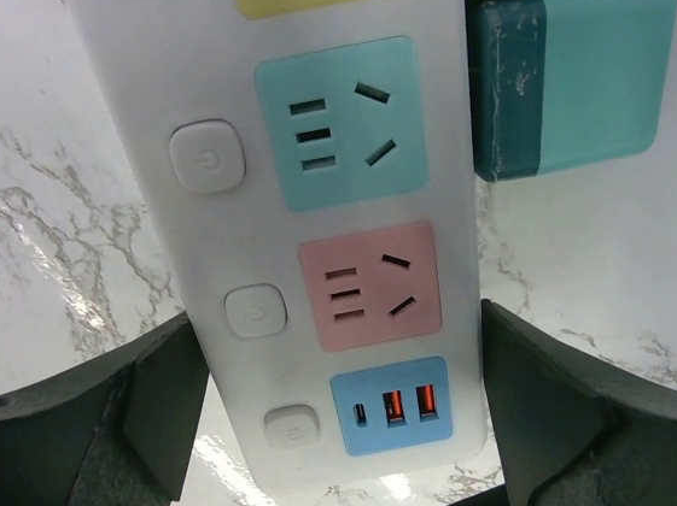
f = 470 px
[request] Range to the spot at x=554, y=95 in millimetres?
[reply] Roughly 105 millimetres.
[request] distance camera the spot at x=576, y=72
[millimetres]
[reply] Roughly 104 millimetres.
[request] If you measured from the camera, would the spot at x=485, y=263 or the spot at x=413, y=118 be closer?
[reply] The spot at x=413, y=118.
[request] How much is the distance from the spot at x=485, y=263 to the spot at x=413, y=118 in millimetres?
[reply] Roughly 71 millimetres.
[request] What depth does the camera see the spot at x=648, y=124 at in millimetres?
[reply] Roughly 111 millimetres.
[request] Measure the spot at x=648, y=124 to the spot at x=126, y=201, straight line. [millimetres]
[reply] Roughly 140 millimetres.
[request] Depth estimate for the spot at x=126, y=201, please. [millimetres]
[reply] Roughly 140 millimetres.
